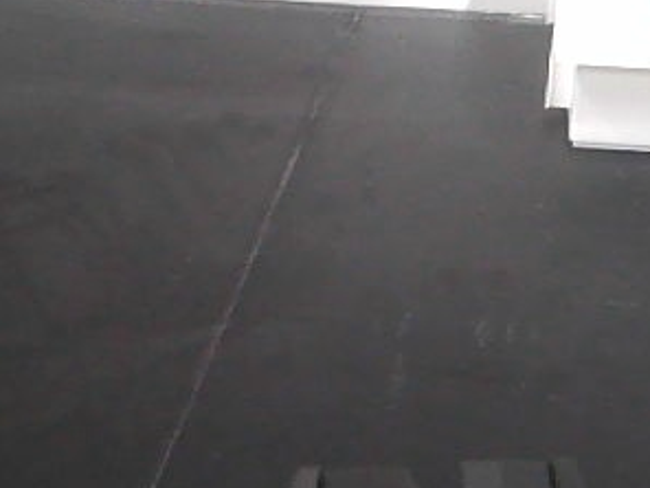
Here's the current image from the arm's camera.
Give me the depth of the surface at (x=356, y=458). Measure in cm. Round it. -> Approximately 35 cm.
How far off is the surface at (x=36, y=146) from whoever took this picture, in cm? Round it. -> About 55 cm.
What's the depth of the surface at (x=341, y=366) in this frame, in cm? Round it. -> Somewhere near 39 cm.
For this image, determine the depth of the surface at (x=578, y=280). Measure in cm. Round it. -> Depth: 44 cm.
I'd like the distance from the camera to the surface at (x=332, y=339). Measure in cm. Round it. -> I'd estimate 41 cm.
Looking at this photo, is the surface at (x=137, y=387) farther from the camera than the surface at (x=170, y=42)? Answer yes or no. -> No.
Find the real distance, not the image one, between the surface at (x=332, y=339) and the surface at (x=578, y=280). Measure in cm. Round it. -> 11 cm or so.
